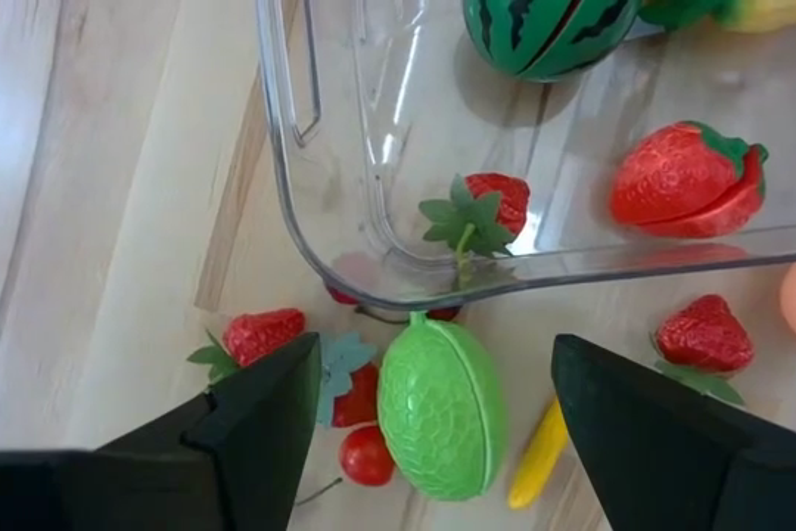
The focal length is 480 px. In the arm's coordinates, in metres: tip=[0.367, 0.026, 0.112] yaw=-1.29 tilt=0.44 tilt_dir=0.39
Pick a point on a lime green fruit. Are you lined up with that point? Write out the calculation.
Lime green fruit: pixel (441, 407)
Going straight down, the gripper lands at: (432, 337)
Gap right in the picture ≈ 0.003 m
Gap up in the picture ≈ -0.025 m
Picture right, in the arm's axes = (cos(yaw), sin(yaw)) = (cos(-1.29), sin(-1.29)) = (0.277, -0.961)
Picture up, in the arm's axes = (-sin(yaw), cos(yaw)) = (0.961, 0.277)
Move = gap right · picture right + gap up · picture up = 0.003 · (0.277, -0.961) + (-0.025) · (0.961, 0.277) = (-0.023, -0.010) m
New position = tip + move = (0.367, 0.026) + (-0.023, -0.010) = (0.344, 0.016) m
Distance to move = √((-0.023)² + (-0.010)²) = 0.025 m
Lined up (within 0.02 m)? 0.025 ≥ 0.02, so no
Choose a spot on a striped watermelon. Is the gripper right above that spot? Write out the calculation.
Striped watermelon: pixel (543, 39)
Going straight down, the gripper lands at: (432, 337)
Gap right in the picture ≈ 0.038 m
Gap up in the picture ≈ 0.103 m
Picture right, in the arm's axes = (cos(yaw), sin(yaw)) = (cos(-1.29), sin(-1.29)) = (0.277, -0.961)
Picture up, in the arm's axes = (-sin(yaw), cos(yaw)) = (0.961, 0.277)
Move = gap right · picture right + gap up · picture up = 0.038 · (0.277, -0.961) + 0.103 · (0.961, 0.277) = (0.110, -0.008) m
New position = tip + move = (0.367, 0.026) + (0.110, -0.008) = (0.477, 0.018) m
Distance to move = √(0.110² + (-0.008)²) = 0.110 m
Lined up (within 0.02 m)? 0.110 ≥ 0.02, so no
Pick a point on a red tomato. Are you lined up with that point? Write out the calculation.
Red tomato: pixel (366, 459)
Going straight down, the gripper lands at: (432, 337)
Gap right in the picture ≈ -0.027 m
Gap up in the picture ≈ -0.050 m
Picture right, in the arm's axes = (cos(yaw), sin(yaw)) = (cos(-1.29), sin(-1.29)) = (0.277, -0.961)
Picture up, in the arm's axes = (-sin(yaw), cos(yaw)) = (0.961, 0.277)
Move = gap right · picture right + gap up · picture up = -0.027 · (0.277, -0.961) + (-0.050) · (0.961, 0.277) = (-0.056, 0.012) m
New position = tip + move = (0.367, 0.026) + (-0.056, 0.012) = (0.311, 0.038) m
Distance to move = √((-0.056)² + 0.012²) = 0.057 m
Lined up (within 0.02 m)? 0.057 ≥ 0.02, so no
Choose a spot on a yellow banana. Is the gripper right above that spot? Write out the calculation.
Yellow banana: pixel (549, 441)
Going straight down, the gripper lands at: (432, 337)
Gap right in the picture ≈ 0.050 m
Gap up in the picture ≈ -0.046 m
Picture right, in the arm's axes = (cos(yaw), sin(yaw)) = (cos(-1.29), sin(-1.29)) = (0.277, -0.961)
Picture up, in the arm's axes = (-sin(yaw), cos(yaw)) = (0.961, 0.277)
Move = gap right · picture right + gap up · picture up = 0.050 · (0.277, -0.961) + (-0.046) · (0.961, 0.277) = (-0.030, -0.061) m
New position = tip + move = (0.367, 0.026) + (-0.030, -0.061) = (0.337, -0.035) m
Distance to move = √((-0.030)² + (-0.061)²) = 0.068 m
Lined up (within 0.02 m)? 0.068 ≥ 0.02, so no
